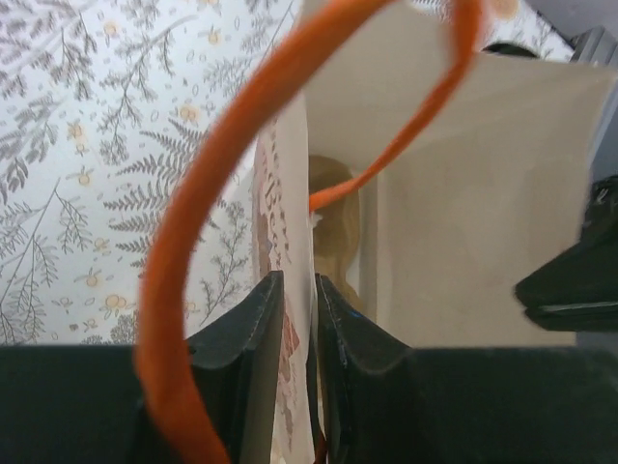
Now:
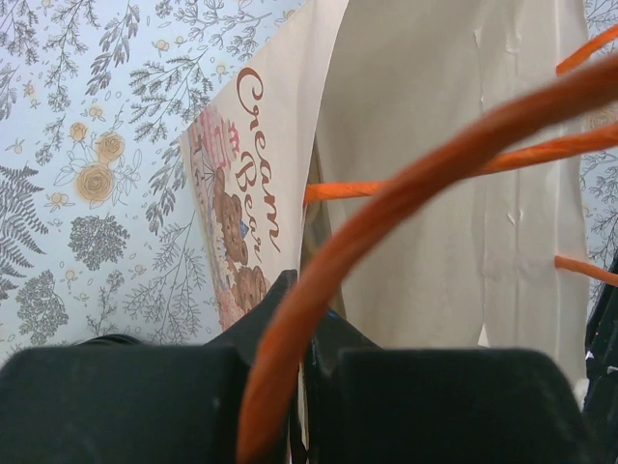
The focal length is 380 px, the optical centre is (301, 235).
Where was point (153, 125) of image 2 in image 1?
[6, 75]
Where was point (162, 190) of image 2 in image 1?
[11, 160]
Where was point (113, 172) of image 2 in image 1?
out of view
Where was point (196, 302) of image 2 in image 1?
[42, 301]
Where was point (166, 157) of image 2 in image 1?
[22, 119]
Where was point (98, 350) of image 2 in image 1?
on the gripper
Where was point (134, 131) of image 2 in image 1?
out of view
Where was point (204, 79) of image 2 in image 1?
[86, 36]
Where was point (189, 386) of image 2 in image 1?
on the gripper
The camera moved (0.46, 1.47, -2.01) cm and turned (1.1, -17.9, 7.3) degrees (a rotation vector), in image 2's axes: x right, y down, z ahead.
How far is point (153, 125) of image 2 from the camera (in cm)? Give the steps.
Same point in image 1: (6, 75)
Lens distortion: small
With the camera's turn undone = (6, 75) rotated by (-1.1, 17.9, -7.3) degrees = (151, 134)
Parallax in y = 134 - 125 = 9 px, too small to triangulate
Depth ≈ 39.4 cm
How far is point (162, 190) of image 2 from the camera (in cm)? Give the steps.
Same point in image 1: (11, 160)
Lens distortion: small
With the camera's turn undone = (11, 160) rotated by (-1.1, 17.9, -7.3) degrees = (162, 203)
Parallax in y = 203 - 190 = 13 px
Pixels from centre = 203 - 235 = -32 px
Depth = (focal length · move down - pixels from centre · move ahead) / parallax = (380 · 1.47 - (-32) · (-2.01)) / 13 = (558.6 - 64.32) / 13 = 494.28 / 13 = 38.0 cm
